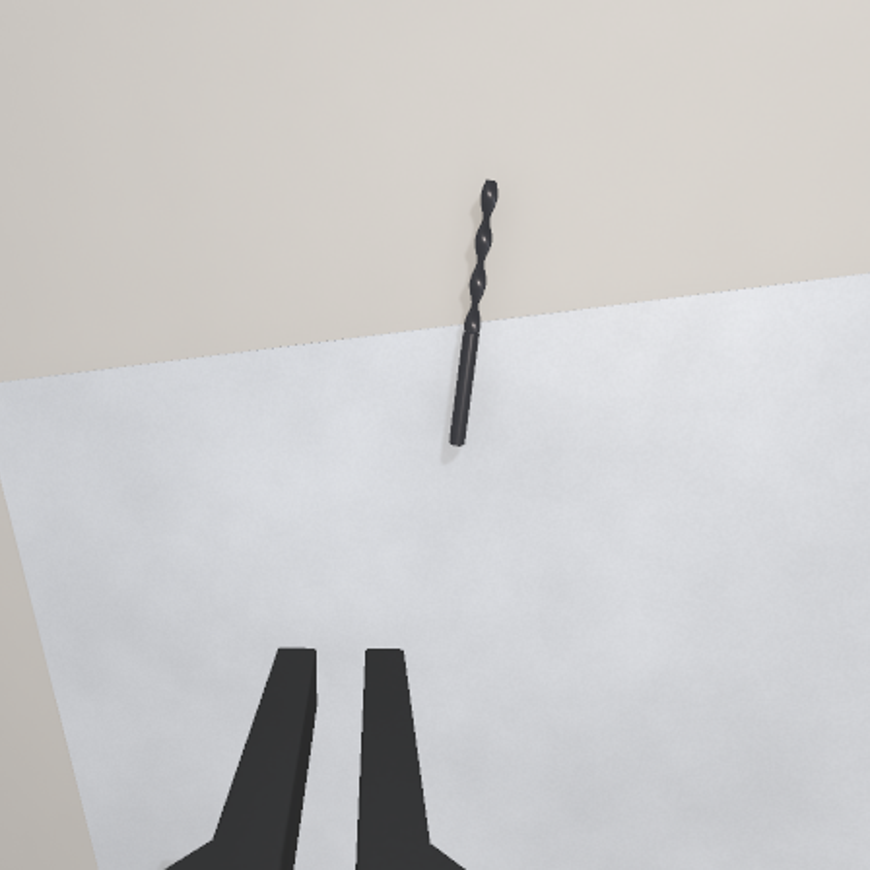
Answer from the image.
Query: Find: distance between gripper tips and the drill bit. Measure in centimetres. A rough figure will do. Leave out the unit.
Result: 8
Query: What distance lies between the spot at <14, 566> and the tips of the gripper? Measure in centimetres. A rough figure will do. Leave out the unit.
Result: 12
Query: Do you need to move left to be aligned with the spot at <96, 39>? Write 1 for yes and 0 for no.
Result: 1
